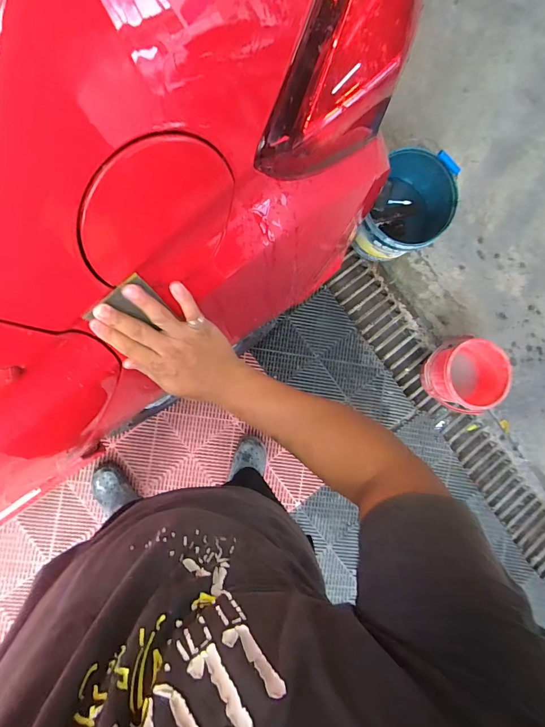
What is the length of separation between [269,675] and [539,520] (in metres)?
2.003

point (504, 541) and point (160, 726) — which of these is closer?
point (160, 726)

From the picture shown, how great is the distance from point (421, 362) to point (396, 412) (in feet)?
0.800

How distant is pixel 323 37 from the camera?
0.323m

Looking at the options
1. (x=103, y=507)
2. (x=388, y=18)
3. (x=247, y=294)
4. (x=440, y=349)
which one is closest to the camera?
(x=388, y=18)

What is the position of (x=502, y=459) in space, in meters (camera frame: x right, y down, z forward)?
(1.015, 0.425, 1.582)

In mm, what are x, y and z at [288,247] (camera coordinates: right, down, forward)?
(22, -163, 507)

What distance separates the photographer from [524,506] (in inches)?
66.23

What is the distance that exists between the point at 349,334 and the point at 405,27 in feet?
3.567

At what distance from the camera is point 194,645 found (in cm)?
22.3

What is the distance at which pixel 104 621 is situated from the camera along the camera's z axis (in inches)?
9.64

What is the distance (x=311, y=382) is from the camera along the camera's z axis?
4.565 feet

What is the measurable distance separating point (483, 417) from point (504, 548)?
54.2 centimetres

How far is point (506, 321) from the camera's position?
5.177 ft

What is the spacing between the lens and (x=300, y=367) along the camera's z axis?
139.3cm

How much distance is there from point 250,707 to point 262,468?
115.8 cm

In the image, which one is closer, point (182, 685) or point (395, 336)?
point (182, 685)

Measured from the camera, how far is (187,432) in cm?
131.4

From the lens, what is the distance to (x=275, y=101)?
33.3 cm

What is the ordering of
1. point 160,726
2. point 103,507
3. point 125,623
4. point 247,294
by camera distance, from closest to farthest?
point 160,726
point 125,623
point 247,294
point 103,507

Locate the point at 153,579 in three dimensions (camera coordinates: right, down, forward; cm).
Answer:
(-9.4, 17.1, 28.5)

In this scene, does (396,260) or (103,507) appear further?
(396,260)

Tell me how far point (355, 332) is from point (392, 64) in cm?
107.5
